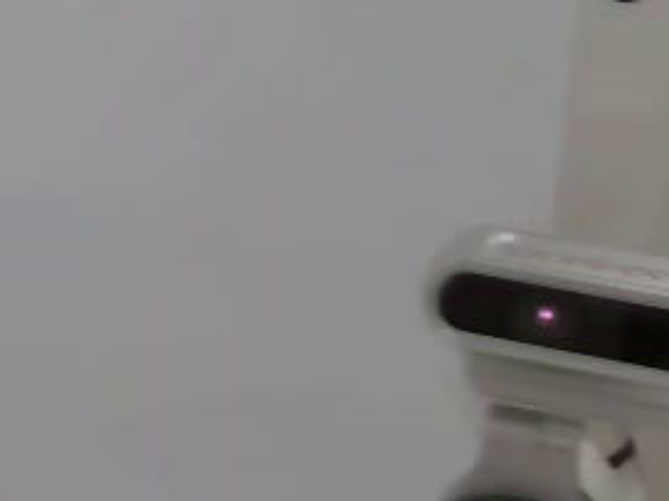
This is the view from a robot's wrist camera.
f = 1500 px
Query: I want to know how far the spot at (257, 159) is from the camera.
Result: 32.9 in
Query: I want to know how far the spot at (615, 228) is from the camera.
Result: 77.1 in
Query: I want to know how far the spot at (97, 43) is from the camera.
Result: 33.3 in
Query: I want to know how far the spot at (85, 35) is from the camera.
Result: 33.3 in
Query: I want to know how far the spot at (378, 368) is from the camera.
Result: 32.4 in
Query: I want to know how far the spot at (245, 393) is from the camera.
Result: 32.6 in
